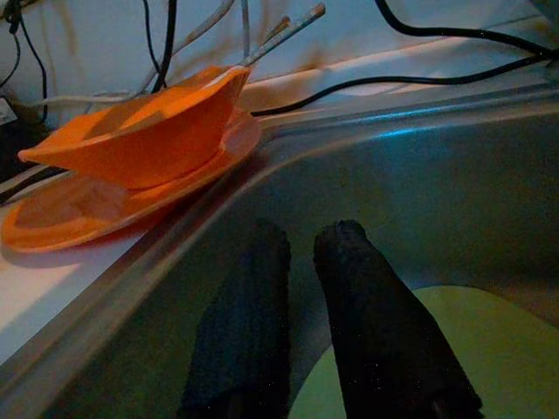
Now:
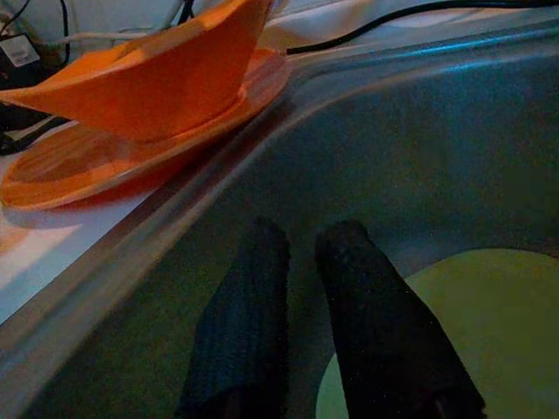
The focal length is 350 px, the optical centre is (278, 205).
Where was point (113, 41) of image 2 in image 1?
[90, 104]
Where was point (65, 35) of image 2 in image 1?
[44, 97]
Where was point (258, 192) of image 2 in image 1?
[228, 241]
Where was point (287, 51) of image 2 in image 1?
[252, 114]
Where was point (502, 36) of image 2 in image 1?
[425, 109]
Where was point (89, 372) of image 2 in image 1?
[80, 405]
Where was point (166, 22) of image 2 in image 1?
[141, 88]
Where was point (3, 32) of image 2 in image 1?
out of view
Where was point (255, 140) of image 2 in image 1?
[225, 196]
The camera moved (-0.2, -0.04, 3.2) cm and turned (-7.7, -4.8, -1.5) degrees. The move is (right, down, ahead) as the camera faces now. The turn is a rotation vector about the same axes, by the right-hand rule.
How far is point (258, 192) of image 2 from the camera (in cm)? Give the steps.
In image 1: (228, 241)
Lens distortion: small
Corrected for the turn = (228, 241) rotated by (7.7, 4.8, 1.5) degrees = (258, 193)
Shift in y = 193 - 192 = 1 px, too small to triangulate
Estimated depth ~ 20.2 cm
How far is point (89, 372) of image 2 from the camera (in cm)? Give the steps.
In image 1: (80, 405)
Lens distortion: small
Corrected for the turn = (80, 405) rotated by (7.7, 4.8, 1.5) degrees = (124, 336)
Shift in y = 336 - 372 = -36 px
Pixels from centre = 336 - 205 = 131 px
Depth = (focal length * move down - pixels from centre * move ahead) / shift = (350 * (-0.04) - 131 * 3.2) / (-36) = (-14 - 419.2) / (-36) = -433.2 / (-36) = 12.0 cm
